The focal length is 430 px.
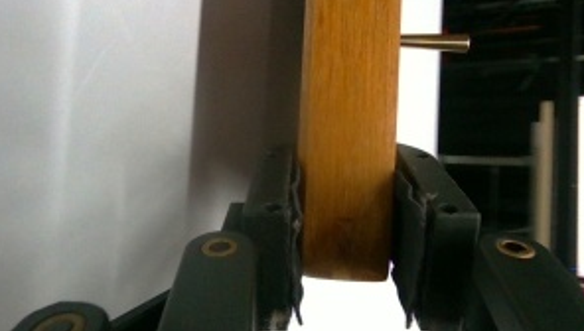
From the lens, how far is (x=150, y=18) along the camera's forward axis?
0.369ft

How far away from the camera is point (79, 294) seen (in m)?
0.099

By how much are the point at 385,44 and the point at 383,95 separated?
1.2cm

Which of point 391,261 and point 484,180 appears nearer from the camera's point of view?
point 391,261

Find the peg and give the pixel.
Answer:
(437, 42)

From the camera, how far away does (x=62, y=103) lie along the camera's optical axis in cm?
9.3

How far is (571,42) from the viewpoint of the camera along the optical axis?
104.0 cm

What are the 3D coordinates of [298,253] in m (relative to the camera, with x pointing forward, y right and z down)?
(0.089, 0.002, 0.018)

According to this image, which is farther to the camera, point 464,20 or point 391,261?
point 464,20

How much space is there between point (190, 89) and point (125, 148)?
0.029m

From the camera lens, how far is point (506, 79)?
175.7cm

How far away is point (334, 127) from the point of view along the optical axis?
9.6 cm

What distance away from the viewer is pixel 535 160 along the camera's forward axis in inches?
47.04

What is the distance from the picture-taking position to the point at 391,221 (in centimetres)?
9.5

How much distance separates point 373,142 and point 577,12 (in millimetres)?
1207

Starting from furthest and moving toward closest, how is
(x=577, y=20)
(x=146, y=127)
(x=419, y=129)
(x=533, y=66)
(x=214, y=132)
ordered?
(x=533, y=66)
(x=577, y=20)
(x=419, y=129)
(x=214, y=132)
(x=146, y=127)

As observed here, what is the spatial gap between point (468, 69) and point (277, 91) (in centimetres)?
187.0

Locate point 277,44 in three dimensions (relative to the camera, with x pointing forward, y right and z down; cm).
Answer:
(16.7, -0.6, -4.7)
